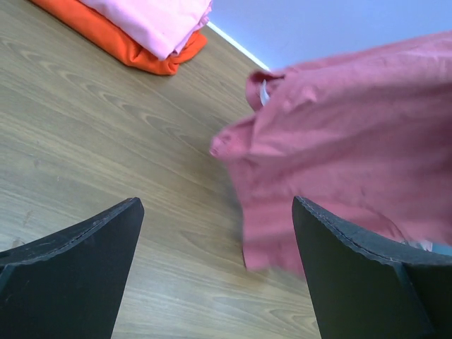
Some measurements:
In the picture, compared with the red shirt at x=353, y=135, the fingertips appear lower.
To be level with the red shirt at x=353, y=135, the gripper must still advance 5.0 in.
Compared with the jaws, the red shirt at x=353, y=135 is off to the right.
